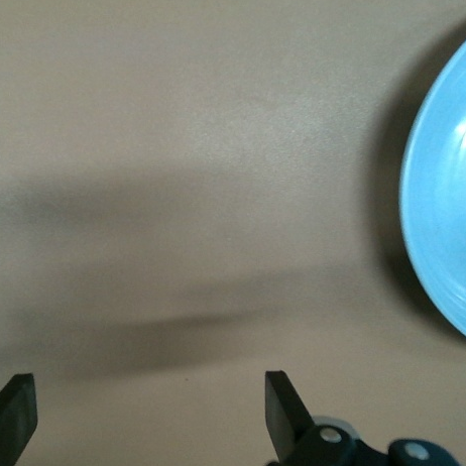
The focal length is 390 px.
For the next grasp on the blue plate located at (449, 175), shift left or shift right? Right
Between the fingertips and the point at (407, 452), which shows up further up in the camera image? The fingertips
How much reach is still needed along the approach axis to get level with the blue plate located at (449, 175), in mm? Around 47 mm
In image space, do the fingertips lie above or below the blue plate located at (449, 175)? Below
